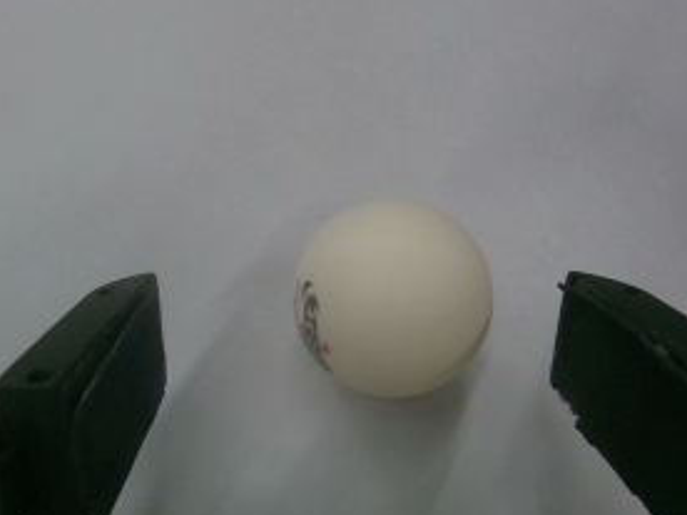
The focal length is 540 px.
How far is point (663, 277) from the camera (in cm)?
14.9
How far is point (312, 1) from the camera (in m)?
0.218
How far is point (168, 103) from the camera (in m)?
0.173
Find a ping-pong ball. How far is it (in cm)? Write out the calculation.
Pixel: (394, 302)
Endpoints: (294, 299), (491, 299)
Apparent size = 491 - 294 = 197 px
Physical size ≈ 3.7 cm
Depth = focal length × physical size / apparent size = 540 × 3.7 / 197 = 10.1 cm
